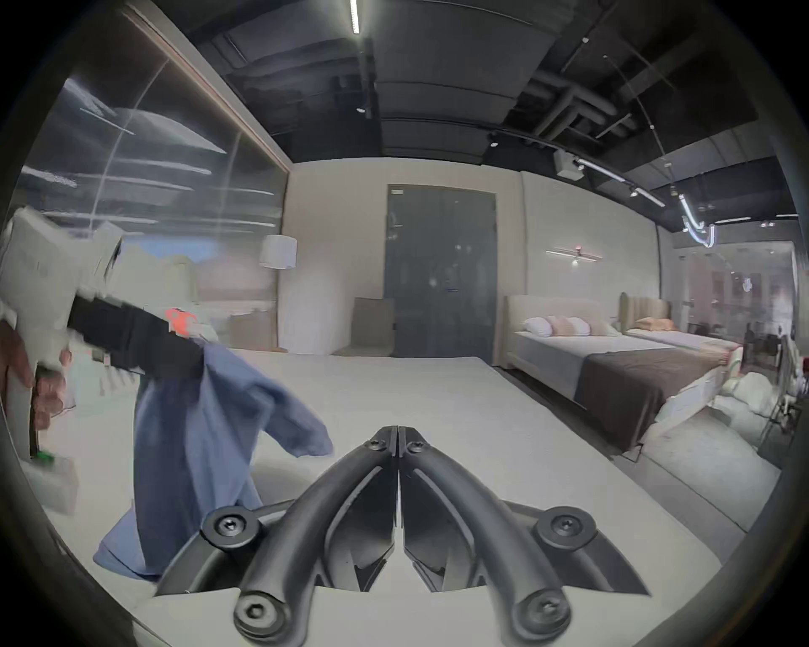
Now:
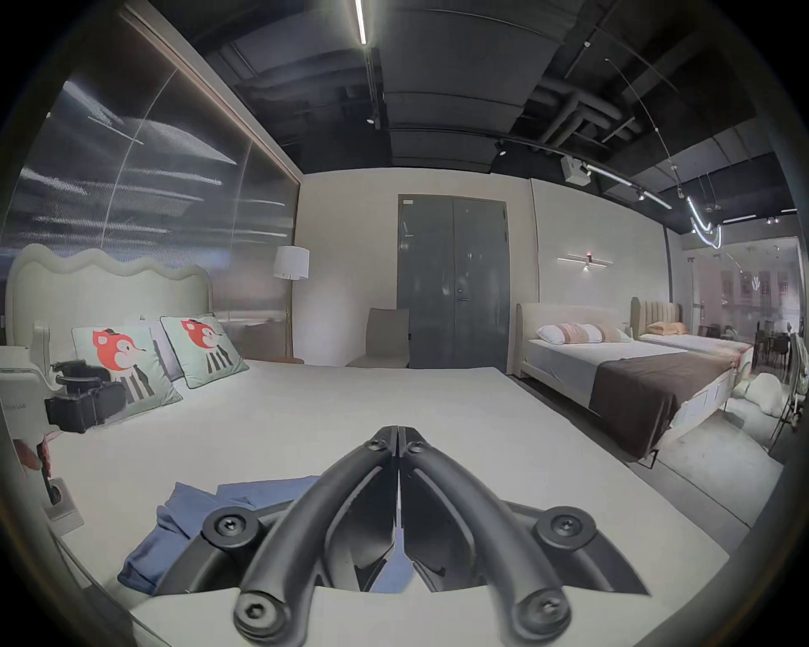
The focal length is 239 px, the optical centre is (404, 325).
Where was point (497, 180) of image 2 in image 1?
[488, 171]
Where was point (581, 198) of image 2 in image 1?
[572, 192]
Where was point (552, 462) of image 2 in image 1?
[529, 453]
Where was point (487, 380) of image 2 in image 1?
[474, 372]
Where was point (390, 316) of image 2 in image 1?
[375, 306]
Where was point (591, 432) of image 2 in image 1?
[576, 425]
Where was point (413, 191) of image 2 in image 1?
[403, 181]
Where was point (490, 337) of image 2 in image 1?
[476, 328]
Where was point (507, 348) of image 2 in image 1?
[493, 340]
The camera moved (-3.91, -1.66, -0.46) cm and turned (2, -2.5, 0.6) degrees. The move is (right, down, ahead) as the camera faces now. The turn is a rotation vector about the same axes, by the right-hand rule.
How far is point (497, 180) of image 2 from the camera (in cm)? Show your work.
Same point in image 1: (488, 171)
Lens distortion: too large to triangulate
Depth ≈ 278.1 cm
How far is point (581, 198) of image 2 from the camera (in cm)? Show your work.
Same point in image 1: (572, 192)
Lens distortion: too large to triangulate
Depth ≈ 274.9 cm
